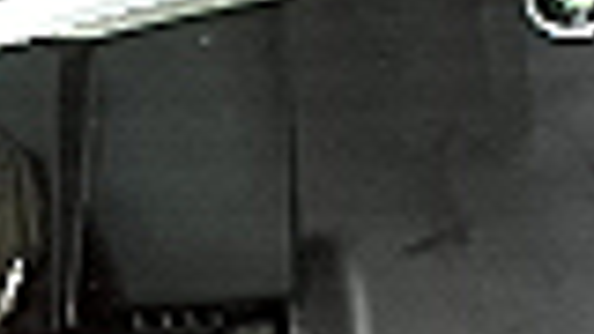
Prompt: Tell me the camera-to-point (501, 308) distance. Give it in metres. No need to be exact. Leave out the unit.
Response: 0.40

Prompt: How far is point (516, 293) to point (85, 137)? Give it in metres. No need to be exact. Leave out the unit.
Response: 0.33

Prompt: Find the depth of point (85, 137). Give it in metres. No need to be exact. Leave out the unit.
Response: 0.51

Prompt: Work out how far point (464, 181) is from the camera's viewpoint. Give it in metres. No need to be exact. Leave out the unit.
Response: 0.42

